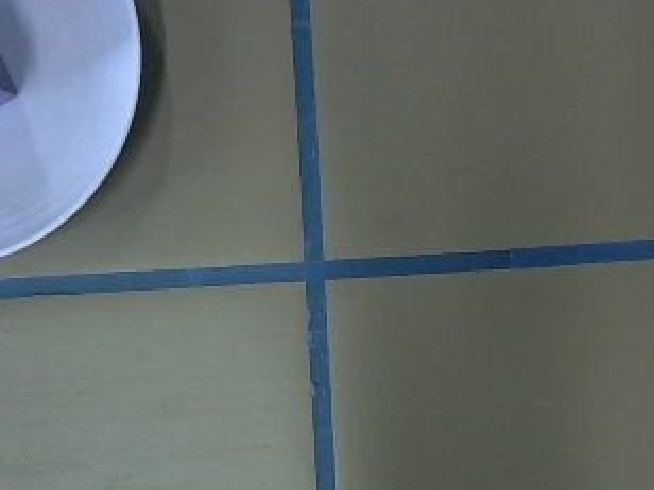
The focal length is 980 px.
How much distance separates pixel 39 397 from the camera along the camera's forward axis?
0.49 metres

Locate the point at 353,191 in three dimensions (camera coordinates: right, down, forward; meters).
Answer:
(0.013, -0.026, 0.491)

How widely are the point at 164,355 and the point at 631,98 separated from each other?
0.27m

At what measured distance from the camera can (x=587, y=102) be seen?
1.607ft

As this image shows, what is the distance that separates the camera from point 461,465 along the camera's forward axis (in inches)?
19.28

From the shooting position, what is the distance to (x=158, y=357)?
492mm

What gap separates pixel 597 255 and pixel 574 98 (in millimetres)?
79

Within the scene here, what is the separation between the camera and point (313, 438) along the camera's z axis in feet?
1.61

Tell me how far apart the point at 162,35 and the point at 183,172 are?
0.07 metres

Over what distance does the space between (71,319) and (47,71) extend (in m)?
0.12

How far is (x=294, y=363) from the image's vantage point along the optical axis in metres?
0.49

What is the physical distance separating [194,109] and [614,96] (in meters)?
0.21

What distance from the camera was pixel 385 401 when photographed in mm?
491

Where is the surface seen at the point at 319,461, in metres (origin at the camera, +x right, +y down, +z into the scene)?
(-0.004, 0.110, 0.491)

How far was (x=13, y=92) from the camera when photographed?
485mm

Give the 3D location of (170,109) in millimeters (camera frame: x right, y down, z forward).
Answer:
(-77, -67, 493)

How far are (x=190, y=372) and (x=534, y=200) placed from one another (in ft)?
0.63

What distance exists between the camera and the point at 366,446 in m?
0.49
